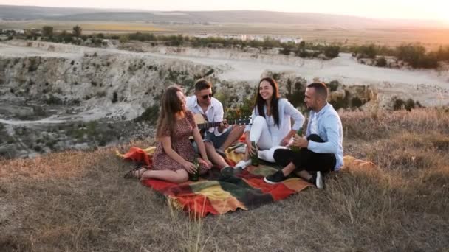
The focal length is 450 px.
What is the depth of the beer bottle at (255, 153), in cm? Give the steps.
Endpoints: (253, 141), (255, 166)
True span ≈ 33.1 cm
Apparent span = √((255 - 253)² + (166 - 141)²) = 25 px
Distance = focal length · true span / apparent span = 450 · 33.1 / 25 = 595.8 cm
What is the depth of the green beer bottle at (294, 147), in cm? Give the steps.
Endpoints: (302, 127), (291, 150)
True span ≈ 30.6 cm
Apparent span = √((302 - 291)² + (150 - 127)²) = 25 px
Distance = focal length · true span / apparent span = 450 · 30.6 / 25 = 550.8 cm
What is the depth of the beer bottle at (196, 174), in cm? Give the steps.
Endpoints: (194, 157), (194, 181)
True span ≈ 28.4 cm
Apparent span = 181 - 157 = 24 px
Distance = focal length · true span / apparent span = 450 · 28.4 / 24 = 532.5 cm
